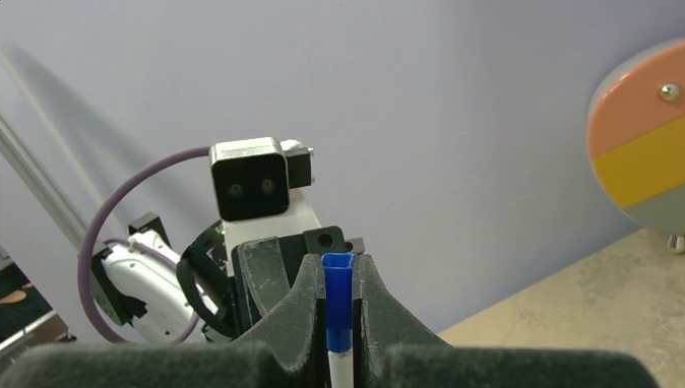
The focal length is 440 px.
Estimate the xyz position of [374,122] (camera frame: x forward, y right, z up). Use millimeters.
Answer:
(764, 55, 123)

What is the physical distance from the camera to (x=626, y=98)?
21.46 inches

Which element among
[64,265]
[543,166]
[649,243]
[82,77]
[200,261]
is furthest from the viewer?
[64,265]

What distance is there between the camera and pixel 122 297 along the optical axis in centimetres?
49.0

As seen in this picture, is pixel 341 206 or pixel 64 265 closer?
pixel 341 206

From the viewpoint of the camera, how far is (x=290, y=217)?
0.26 m

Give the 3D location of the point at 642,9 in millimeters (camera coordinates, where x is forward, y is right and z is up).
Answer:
(667, 454, 279)

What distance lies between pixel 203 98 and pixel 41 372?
823 mm

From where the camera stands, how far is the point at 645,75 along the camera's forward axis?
529 mm

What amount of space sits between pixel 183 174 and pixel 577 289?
711mm

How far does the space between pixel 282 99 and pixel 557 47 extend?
0.46 metres

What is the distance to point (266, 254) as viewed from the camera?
23.0cm

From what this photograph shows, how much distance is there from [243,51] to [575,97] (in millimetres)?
558

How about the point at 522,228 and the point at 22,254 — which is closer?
the point at 522,228

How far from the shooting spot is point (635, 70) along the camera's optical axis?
0.53 meters

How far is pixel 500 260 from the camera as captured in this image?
77.7 centimetres

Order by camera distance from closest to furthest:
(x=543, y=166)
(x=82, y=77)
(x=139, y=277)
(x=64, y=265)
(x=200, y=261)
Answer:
(x=200, y=261) → (x=139, y=277) → (x=543, y=166) → (x=82, y=77) → (x=64, y=265)

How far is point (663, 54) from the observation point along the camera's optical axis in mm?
518

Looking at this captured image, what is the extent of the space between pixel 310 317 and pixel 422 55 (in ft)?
2.30

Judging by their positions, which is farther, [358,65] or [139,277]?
[358,65]

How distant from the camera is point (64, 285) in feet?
3.33

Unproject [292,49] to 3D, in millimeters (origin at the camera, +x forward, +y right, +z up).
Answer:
(758, -85, 245)

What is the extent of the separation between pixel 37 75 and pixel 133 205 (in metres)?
0.30
